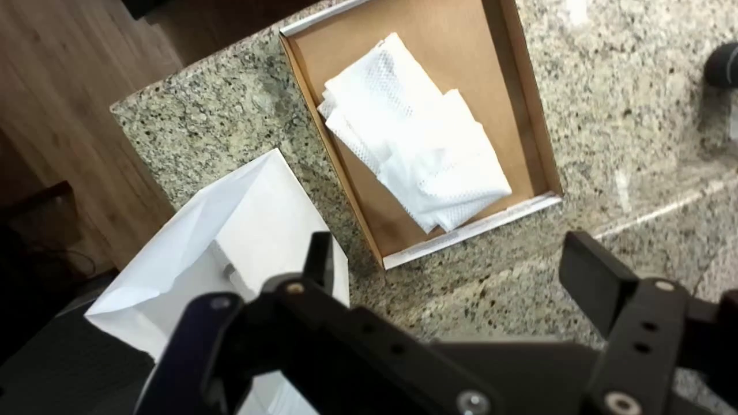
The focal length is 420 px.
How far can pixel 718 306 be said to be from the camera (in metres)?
0.11

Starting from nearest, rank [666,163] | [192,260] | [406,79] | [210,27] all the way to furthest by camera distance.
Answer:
[192,260] → [406,79] → [666,163] → [210,27]

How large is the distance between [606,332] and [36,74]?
178.2 centimetres

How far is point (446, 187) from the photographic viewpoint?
2.116ft

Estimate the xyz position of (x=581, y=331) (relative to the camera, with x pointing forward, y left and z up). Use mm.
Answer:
(690, -341, -201)

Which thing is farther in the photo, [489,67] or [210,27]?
[210,27]

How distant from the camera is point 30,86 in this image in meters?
1.40

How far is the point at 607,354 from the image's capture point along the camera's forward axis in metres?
0.08

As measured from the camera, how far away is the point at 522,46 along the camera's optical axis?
2.127 ft

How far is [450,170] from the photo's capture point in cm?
64.4

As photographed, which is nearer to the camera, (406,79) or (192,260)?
(192,260)

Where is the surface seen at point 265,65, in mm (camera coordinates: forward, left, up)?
(632, 159, 213)

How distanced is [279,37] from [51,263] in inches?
59.47

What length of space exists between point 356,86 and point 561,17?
1.086ft

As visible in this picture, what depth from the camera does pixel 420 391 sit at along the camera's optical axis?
72 millimetres

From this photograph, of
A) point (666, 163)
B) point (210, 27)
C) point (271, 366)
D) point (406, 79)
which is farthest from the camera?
point (210, 27)

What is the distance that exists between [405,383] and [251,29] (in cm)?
151.1

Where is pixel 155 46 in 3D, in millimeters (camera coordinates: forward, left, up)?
(1386, 709, 530)

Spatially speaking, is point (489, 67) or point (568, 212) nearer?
point (489, 67)

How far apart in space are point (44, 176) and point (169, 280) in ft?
4.88

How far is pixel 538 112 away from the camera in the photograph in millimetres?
681

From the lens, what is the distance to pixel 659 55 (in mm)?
673

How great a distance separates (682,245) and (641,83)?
0.27 metres
